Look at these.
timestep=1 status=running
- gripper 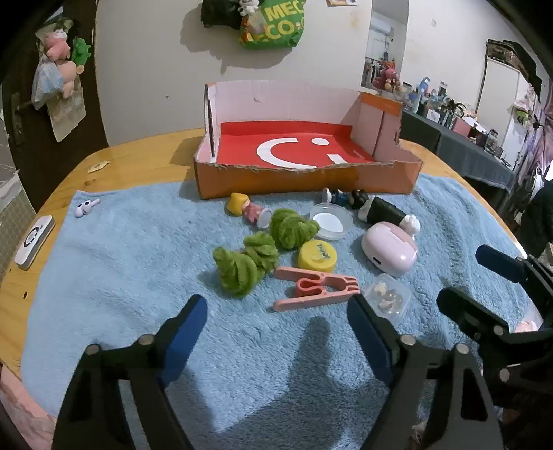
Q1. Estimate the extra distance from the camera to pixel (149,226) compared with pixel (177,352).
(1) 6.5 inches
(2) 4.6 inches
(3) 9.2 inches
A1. 2

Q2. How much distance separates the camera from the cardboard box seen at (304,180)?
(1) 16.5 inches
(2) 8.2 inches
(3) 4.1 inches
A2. 2

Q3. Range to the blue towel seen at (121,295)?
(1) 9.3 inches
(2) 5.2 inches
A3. 2

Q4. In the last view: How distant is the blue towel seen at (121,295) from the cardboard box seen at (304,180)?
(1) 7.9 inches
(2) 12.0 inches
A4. 1

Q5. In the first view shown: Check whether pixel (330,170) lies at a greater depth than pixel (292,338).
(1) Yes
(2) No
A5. 1

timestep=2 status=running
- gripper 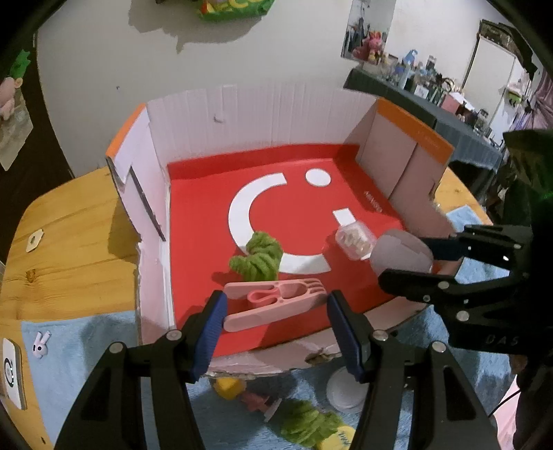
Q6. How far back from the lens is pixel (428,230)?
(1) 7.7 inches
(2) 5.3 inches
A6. 1

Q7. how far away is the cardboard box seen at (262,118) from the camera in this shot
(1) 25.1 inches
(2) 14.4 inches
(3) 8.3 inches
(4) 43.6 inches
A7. 3

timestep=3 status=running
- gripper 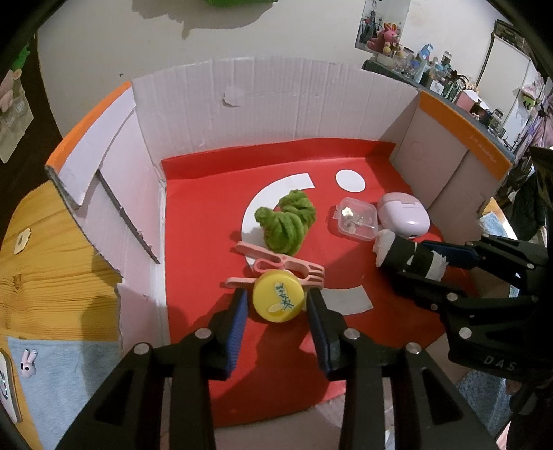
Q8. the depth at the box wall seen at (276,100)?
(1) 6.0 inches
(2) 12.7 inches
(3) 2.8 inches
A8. 1

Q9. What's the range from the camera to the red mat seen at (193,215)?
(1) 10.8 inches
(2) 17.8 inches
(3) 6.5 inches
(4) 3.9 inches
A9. 3

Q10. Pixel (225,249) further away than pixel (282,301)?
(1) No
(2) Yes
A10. 2

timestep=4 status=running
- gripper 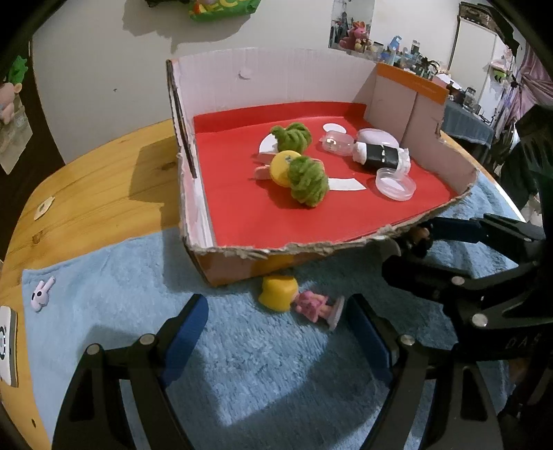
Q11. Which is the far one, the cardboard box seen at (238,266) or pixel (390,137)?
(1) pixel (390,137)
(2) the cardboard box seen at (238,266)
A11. 1

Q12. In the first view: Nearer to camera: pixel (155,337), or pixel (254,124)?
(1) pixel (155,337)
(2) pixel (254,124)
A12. 1

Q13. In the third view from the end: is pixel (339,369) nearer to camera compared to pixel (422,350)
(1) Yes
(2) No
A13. 2

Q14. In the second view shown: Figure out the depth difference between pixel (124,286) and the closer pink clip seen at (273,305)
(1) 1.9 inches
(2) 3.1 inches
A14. 1

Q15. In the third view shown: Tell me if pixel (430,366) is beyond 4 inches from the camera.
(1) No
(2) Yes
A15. 1

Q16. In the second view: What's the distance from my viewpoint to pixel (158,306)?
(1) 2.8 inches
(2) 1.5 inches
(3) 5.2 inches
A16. 3

